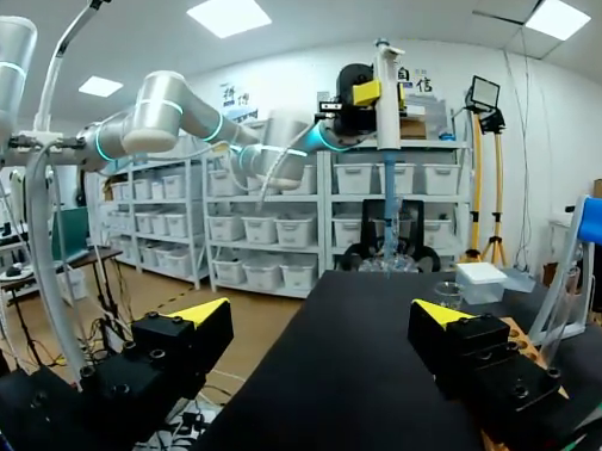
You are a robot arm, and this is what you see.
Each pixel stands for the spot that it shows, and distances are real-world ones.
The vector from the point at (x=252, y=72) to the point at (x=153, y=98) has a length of 8.6 feet.
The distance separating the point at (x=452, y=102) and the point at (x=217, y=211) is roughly 9.2 feet.
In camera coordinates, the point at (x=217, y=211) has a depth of 9.3 feet.
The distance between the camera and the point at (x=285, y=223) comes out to 6.6 feet.
